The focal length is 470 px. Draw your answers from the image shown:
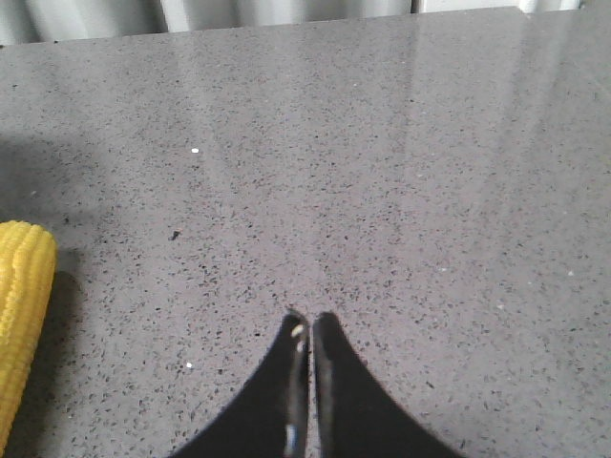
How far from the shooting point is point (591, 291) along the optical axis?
25.6 cm

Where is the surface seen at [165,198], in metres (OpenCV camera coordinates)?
(-0.101, -0.014, 0.329)

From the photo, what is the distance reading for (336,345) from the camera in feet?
0.309

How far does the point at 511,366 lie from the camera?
8.88 inches

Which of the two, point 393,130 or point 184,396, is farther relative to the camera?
point 393,130

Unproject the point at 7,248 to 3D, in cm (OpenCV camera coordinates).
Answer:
(-15.5, 1.5, 24.3)

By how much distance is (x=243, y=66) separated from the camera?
47.9cm

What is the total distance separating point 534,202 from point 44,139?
381 millimetres

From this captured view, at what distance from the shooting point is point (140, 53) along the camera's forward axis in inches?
20.08

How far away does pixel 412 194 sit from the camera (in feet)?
1.055

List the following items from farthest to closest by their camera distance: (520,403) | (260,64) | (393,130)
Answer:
(260,64) > (393,130) > (520,403)

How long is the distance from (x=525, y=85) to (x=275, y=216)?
0.273 metres

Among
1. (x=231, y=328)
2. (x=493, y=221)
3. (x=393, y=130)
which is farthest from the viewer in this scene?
(x=393, y=130)

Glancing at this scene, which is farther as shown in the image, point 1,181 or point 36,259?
point 1,181

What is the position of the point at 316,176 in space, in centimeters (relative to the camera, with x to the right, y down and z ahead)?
(0.5, -3.2, 34.1)

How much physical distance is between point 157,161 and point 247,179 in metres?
0.078

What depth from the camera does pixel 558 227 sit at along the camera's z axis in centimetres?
29.3

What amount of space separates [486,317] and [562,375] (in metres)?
0.042

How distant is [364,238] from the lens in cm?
29.3

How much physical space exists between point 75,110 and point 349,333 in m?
0.335

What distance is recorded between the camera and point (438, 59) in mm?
472

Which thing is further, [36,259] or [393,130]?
[393,130]

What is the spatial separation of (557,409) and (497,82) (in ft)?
1.024
